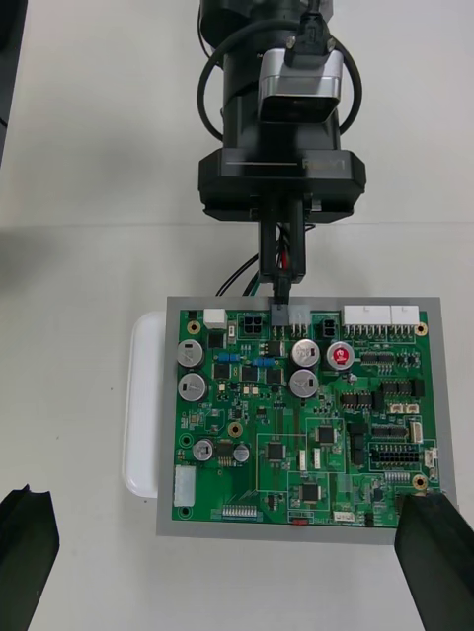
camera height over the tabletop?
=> It's 0.415m up.
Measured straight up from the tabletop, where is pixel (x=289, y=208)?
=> It's 0.198m up.
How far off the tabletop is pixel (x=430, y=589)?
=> Its height is 0.318m.
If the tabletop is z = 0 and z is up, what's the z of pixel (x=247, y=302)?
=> It's 0.156m up.
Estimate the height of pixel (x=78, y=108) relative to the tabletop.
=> Its height is 0.000m.
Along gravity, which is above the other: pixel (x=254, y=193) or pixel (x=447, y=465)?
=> It's pixel (x=254, y=193).
